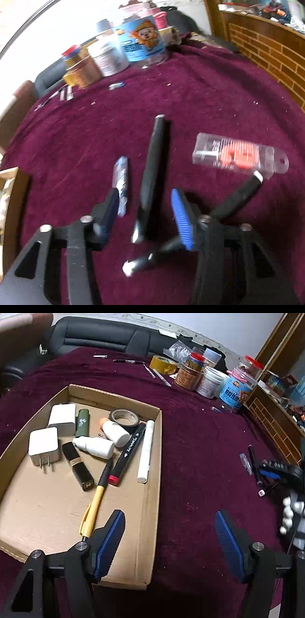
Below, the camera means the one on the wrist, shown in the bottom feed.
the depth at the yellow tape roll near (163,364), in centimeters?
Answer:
Estimated at 54.4 centimeters.
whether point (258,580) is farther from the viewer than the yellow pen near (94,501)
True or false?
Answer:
false
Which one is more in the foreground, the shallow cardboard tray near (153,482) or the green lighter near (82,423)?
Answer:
That's the shallow cardboard tray.
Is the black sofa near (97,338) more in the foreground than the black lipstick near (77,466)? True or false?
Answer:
false
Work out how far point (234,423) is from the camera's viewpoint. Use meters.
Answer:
Maybe 0.497 meters.
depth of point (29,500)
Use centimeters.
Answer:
I'd estimate 16.0 centimeters.
